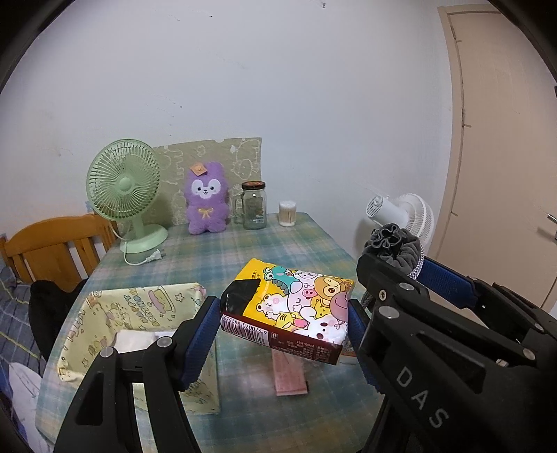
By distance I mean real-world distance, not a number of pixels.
Q: distance between the spot at (139, 335) and the spot at (381, 301)? Roughly is fine. Answer in a sentence.

Measured in 3D, the distance from the spot at (139, 335) to the spot at (381, 301) is 328 mm.

Kindly provide the distance between the spot at (255, 131) and the tissue pack at (292, 307). Roughly is fine. Answer in a sentence.

The spot at (255, 131) and the tissue pack at (292, 307) sit about 670 mm from each other.

Please tell me the depth of the tissue pack at (292, 307) as seen from the camera. Roughly is fine. Answer in a sentence.

The tissue pack at (292, 307) has a depth from the camera of 110 mm.

